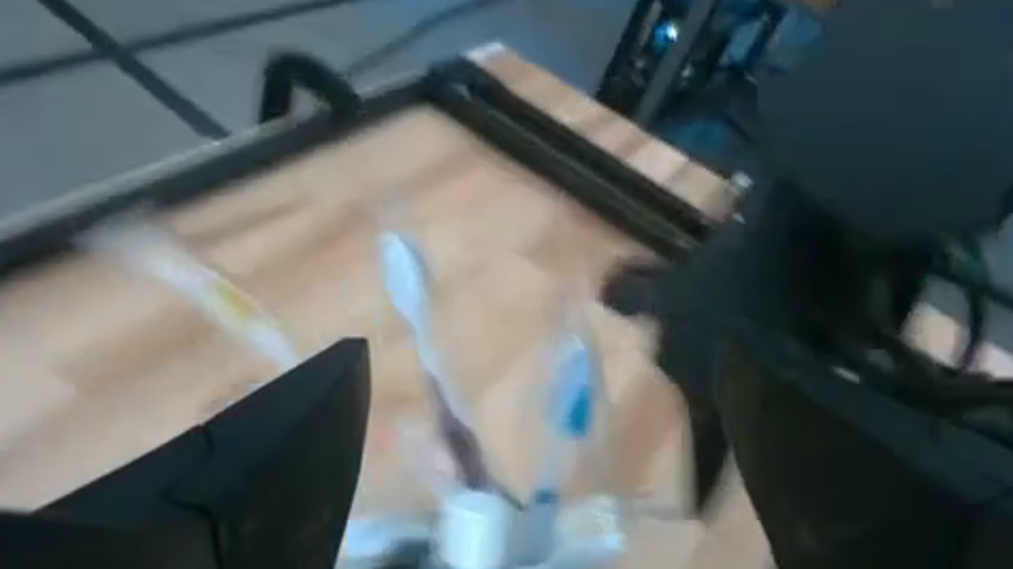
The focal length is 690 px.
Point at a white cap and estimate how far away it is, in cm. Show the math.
Pixel: (472, 531)
Opposite edges: (438, 528), (507, 538)
Span in pixels = √((507 - 438)² + (538 - 528)²) = 70 px
Real span ≈ 2.3 cm
Distance = focal length · real span / span in pixels = 690 · 2.3 / 70 = 22.7 cm
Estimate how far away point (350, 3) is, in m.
2.805
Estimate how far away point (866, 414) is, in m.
0.075
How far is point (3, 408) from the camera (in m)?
0.346
